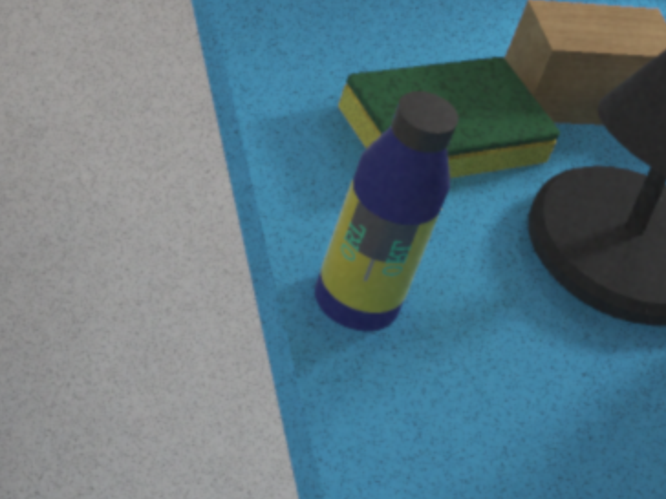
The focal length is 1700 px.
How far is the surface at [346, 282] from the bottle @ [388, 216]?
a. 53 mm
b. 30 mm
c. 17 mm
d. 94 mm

a

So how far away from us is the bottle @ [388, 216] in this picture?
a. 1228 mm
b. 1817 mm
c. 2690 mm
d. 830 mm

d

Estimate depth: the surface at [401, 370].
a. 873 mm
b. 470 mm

a

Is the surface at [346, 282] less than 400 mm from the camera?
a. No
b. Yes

a

